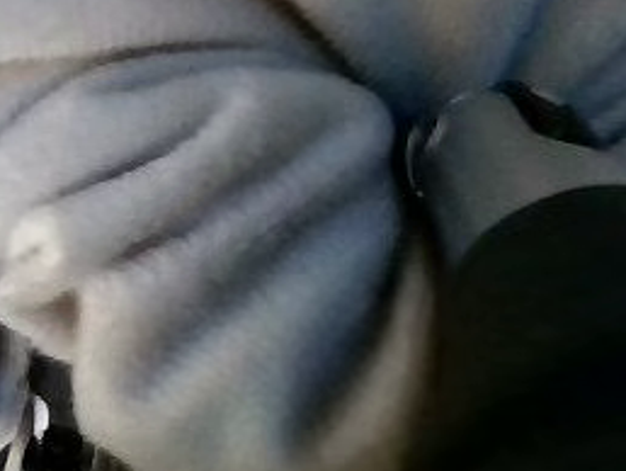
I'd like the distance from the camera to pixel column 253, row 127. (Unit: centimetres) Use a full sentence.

The distance from the camera to pixel column 253, row 127 is 7.3 centimetres.

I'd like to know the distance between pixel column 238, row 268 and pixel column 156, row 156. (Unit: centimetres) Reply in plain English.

Straight-line distance, pixel column 238, row 268 to pixel column 156, row 156: 1.4 centimetres.

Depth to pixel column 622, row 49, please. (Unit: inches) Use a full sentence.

Pixel column 622, row 49 is at a depth of 3.3 inches.

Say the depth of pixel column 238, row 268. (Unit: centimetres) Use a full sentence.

Pixel column 238, row 268 lies at roughly 7.3 centimetres from the camera.

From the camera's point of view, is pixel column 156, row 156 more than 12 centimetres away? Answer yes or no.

no

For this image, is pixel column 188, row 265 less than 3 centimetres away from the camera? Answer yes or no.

no

